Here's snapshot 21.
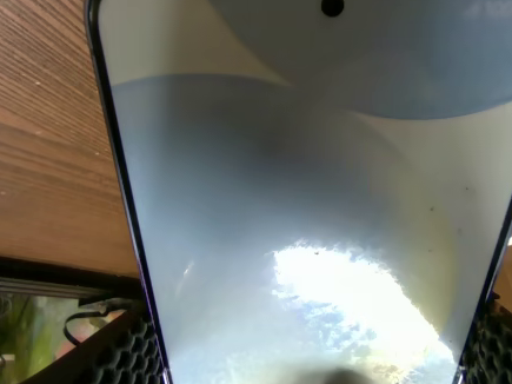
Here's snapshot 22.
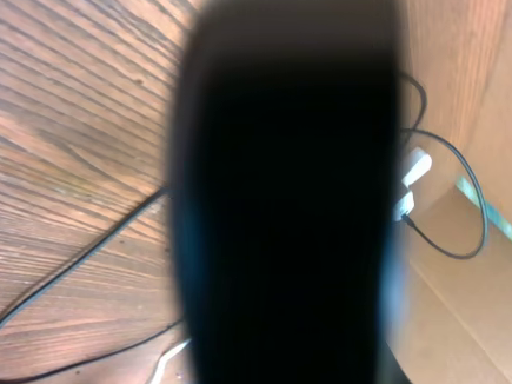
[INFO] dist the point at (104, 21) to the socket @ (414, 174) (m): 0.487
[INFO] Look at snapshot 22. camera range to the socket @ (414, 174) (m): 0.554
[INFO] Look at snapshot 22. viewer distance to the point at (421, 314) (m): 0.868
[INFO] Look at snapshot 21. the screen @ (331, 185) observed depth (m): 0.076
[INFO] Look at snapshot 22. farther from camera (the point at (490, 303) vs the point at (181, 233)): point at (490, 303)
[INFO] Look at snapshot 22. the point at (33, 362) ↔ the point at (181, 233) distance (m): 0.201
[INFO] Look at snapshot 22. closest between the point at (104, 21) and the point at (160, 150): point at (104, 21)
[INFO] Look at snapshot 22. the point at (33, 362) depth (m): 0.402
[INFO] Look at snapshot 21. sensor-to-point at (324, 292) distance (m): 0.089
